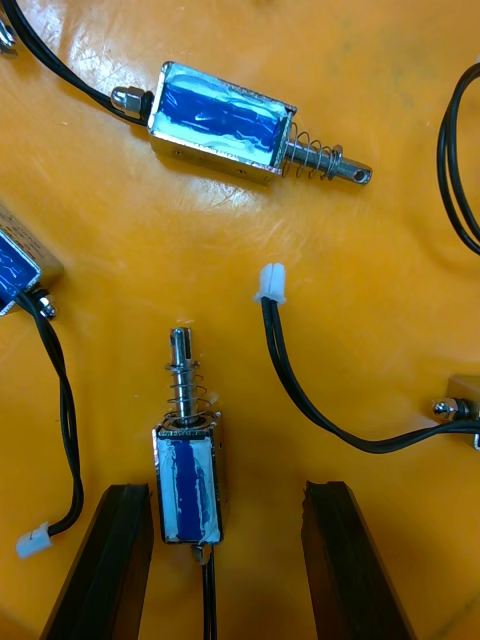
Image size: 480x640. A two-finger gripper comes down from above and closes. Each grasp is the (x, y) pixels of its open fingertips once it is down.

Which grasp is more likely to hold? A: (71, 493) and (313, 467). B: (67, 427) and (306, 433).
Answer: A

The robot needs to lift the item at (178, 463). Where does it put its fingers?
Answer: [[115, 465], [268, 445]]

